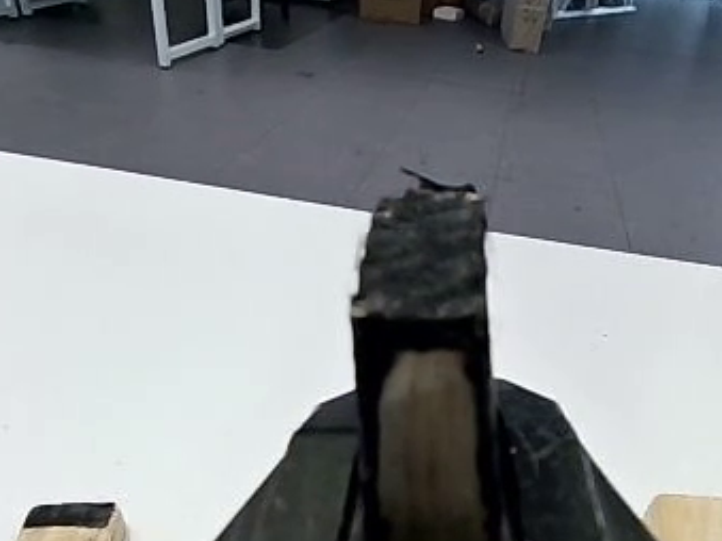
How far from the camera would you say the surface at column 239, row 382 is?
A. 110 mm
B. 170 mm
C. 263 mm
C
What distance is the surface at column 597, row 286 from the camera at?
A. 335 mm
B. 693 mm
A
Of the two, the surface at column 601, row 537 and the surface at column 139, row 467, which one is farther back?
A. the surface at column 601, row 537
B. the surface at column 139, row 467
B
